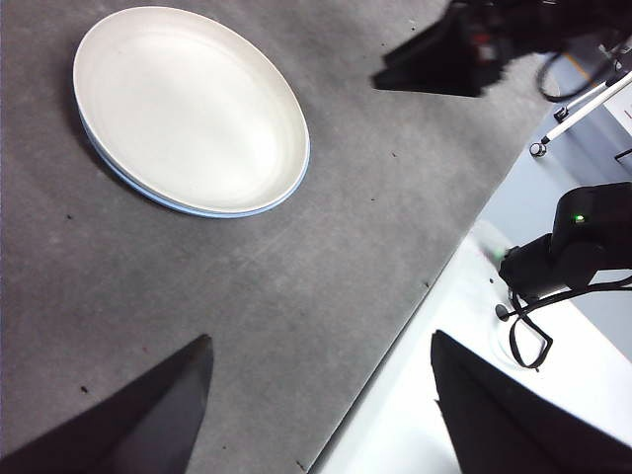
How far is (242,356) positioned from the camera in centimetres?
34.5

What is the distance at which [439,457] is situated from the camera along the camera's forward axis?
15.33 inches

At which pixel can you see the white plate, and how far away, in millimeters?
(188, 109), 411 millimeters

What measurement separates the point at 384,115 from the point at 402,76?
0.16 meters

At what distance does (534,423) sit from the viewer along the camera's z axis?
3.00 inches

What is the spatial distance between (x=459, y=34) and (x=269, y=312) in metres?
0.27

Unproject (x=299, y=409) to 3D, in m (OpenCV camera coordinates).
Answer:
(-0.019, 0.134, 0.350)

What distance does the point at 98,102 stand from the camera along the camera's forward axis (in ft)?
1.18

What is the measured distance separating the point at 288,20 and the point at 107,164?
0.30 meters

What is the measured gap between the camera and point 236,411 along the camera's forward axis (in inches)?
12.88

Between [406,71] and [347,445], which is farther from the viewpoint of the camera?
[406,71]

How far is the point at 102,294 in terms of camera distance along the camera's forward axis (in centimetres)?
31.4

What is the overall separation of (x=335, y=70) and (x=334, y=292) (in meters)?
0.29

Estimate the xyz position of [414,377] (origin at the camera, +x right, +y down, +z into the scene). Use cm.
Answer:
(8.3, 12.9, 41.2)

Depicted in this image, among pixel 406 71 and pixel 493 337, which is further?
pixel 493 337

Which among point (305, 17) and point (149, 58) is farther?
point (305, 17)

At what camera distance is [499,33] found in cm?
34.8

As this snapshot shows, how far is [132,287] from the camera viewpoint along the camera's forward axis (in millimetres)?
326
